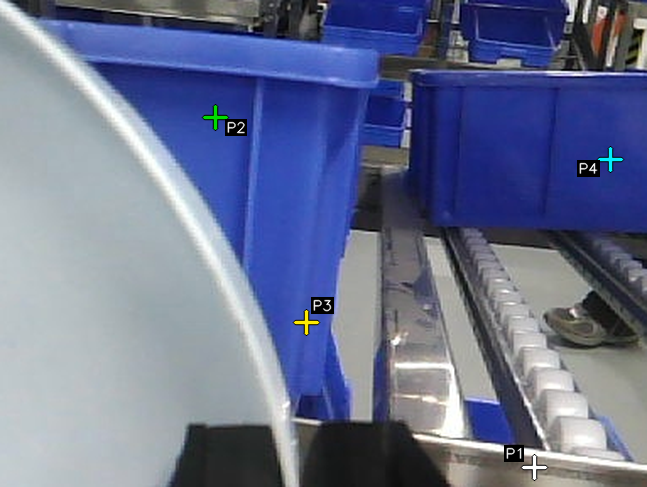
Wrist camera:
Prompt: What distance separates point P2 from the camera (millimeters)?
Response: 318mm.

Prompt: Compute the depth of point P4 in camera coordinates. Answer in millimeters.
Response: 936mm.

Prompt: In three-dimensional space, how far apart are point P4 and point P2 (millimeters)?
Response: 715mm.

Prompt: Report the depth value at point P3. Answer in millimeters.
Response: 364mm.

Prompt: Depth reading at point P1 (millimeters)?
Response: 338mm.

